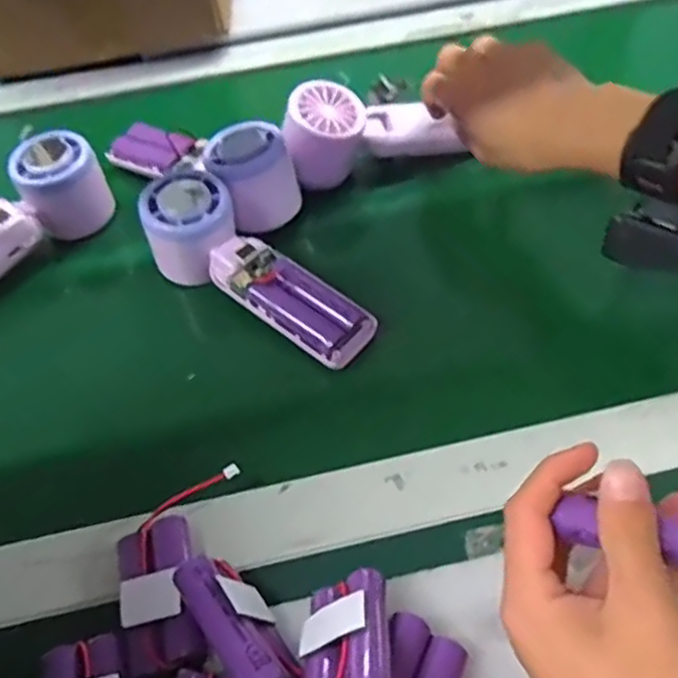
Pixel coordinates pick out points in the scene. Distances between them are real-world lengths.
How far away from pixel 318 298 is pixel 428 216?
153 mm

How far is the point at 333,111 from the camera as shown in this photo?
0.49 m

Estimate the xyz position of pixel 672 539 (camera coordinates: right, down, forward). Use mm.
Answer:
(124, 75, 265)

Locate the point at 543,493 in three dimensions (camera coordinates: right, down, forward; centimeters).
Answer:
(7.9, 6.0, 27.5)

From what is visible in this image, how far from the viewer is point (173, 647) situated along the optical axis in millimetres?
309

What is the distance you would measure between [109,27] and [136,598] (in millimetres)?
496

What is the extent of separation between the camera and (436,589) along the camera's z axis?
1.060 feet

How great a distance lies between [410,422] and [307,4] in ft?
1.45

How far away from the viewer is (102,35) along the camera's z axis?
0.62 meters

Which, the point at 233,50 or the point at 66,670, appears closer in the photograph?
the point at 66,670

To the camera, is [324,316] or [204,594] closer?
[204,594]

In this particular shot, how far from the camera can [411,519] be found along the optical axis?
1.173ft

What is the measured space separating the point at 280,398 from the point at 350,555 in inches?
6.28

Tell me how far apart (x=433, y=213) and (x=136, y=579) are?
33.7 centimetres

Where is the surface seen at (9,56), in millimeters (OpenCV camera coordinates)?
(-292, -250, 631)

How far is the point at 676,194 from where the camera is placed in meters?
0.36

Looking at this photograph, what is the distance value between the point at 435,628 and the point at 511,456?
101 millimetres

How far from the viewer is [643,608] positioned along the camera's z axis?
24.1 centimetres

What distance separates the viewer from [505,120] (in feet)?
1.41

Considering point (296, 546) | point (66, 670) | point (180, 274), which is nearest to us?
point (66, 670)

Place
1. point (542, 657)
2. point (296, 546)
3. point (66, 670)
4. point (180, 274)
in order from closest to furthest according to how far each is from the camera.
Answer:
point (542, 657)
point (66, 670)
point (296, 546)
point (180, 274)

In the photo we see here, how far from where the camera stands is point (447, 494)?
36.4 centimetres

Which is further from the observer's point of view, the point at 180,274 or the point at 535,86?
the point at 180,274
